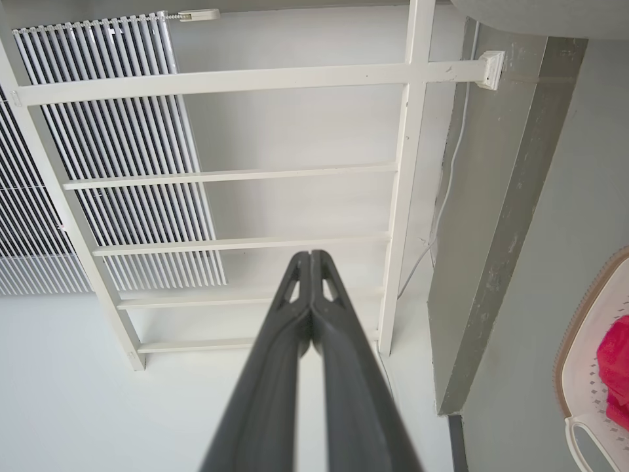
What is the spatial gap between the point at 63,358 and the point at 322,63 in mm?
1276

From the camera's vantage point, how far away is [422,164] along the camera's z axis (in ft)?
3.235

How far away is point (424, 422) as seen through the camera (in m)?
1.047

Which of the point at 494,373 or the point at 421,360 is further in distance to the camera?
the point at 421,360

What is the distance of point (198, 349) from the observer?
1.052 meters

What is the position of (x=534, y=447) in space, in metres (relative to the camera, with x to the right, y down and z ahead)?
(0.483, 0.463, 0.705)

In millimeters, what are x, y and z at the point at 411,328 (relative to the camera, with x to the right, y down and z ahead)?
(327, 315, 1105)

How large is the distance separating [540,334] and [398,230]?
0.369 m

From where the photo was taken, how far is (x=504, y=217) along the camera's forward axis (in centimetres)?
68.1

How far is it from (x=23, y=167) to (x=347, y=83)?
36.89 inches

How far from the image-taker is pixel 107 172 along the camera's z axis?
78.7cm

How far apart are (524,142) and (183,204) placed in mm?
770

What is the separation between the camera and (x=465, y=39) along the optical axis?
0.800 m

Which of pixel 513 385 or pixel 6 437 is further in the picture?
pixel 6 437

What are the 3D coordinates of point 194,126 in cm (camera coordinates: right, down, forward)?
(-34.7, -31.7, 91.4)

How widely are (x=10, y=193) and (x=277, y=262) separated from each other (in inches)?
33.84

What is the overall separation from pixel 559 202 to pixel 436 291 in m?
0.496

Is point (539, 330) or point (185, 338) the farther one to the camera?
point (185, 338)

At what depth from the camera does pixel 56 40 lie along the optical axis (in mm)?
648

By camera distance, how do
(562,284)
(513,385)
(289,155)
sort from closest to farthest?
(562,284)
(513,385)
(289,155)

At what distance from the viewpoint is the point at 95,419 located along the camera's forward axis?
1.009m

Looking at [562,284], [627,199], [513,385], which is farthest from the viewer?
[513,385]

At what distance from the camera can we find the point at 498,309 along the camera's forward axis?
81.4 cm
